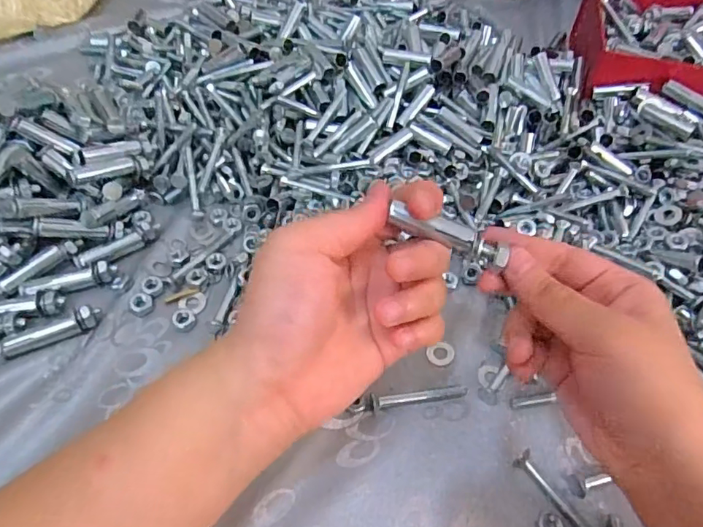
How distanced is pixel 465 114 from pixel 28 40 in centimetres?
42.6

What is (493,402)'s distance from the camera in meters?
0.292

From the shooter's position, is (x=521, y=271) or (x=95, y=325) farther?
(x=95, y=325)

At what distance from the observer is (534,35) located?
0.549 m

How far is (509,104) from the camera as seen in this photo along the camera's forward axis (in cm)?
40.1

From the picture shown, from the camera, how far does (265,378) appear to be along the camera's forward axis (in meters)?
0.191

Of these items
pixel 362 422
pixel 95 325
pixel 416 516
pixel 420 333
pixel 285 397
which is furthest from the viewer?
pixel 95 325

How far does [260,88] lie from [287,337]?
28.1cm

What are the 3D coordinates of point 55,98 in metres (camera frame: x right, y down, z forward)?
(-0.212, -0.119, 0.383)

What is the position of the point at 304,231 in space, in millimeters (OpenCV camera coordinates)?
(-18, -12, 200)

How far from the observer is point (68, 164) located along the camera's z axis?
359mm

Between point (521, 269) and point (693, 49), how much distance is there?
0.342 metres

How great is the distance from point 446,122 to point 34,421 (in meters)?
0.328

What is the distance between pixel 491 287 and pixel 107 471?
0.553 ft

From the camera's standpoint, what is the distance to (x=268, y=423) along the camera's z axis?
0.199m

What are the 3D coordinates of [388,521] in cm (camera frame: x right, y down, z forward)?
(1.8, 12.5, 25.2)

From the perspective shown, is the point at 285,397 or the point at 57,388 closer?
the point at 285,397

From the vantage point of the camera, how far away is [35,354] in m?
0.303

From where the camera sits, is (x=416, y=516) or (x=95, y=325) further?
(x=95, y=325)

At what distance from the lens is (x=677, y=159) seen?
361mm

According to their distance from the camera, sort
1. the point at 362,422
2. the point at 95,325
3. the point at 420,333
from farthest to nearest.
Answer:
the point at 95,325, the point at 362,422, the point at 420,333

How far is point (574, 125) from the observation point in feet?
1.303

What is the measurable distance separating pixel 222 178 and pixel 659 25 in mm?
404
